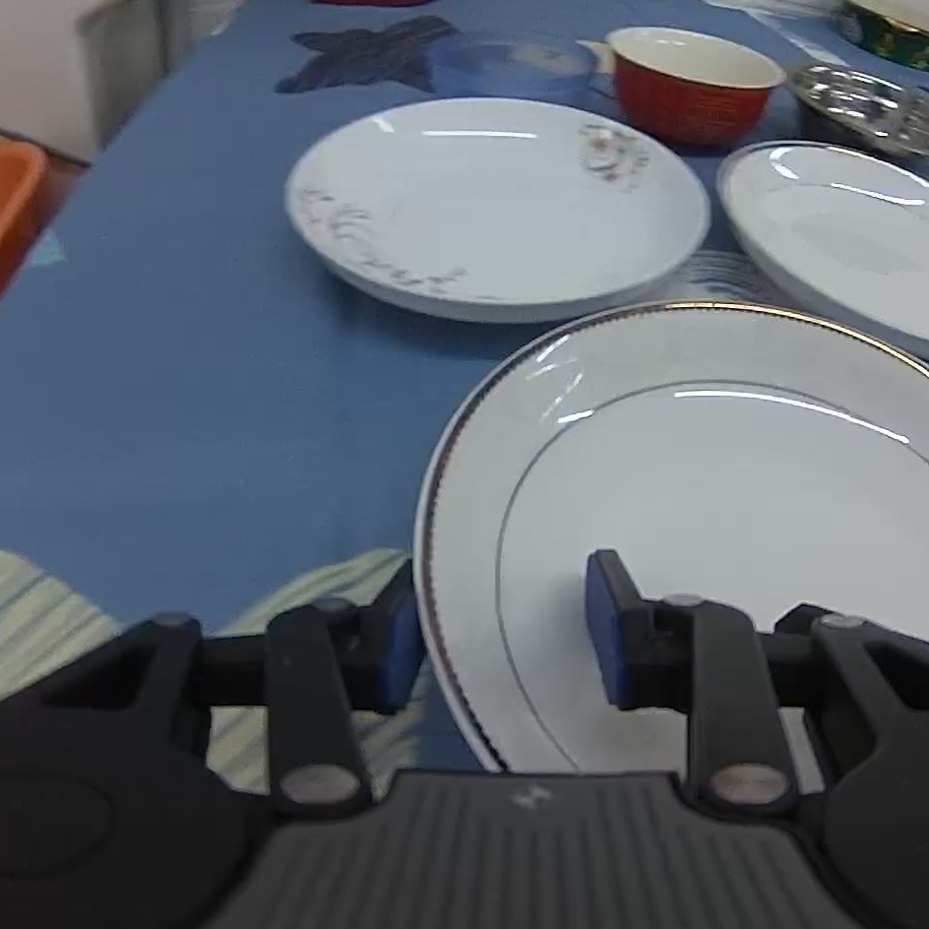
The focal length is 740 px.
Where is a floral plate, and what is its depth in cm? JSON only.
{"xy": [497, 207], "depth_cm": 34.2}
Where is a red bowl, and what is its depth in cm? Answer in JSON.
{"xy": [694, 84], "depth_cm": 36.7}
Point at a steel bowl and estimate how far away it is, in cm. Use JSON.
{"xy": [881, 108], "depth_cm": 44.9}
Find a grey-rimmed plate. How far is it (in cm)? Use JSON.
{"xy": [886, 251], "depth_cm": 35.2}
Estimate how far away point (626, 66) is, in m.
0.387
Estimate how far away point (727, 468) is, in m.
0.191
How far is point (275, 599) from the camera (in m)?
0.190
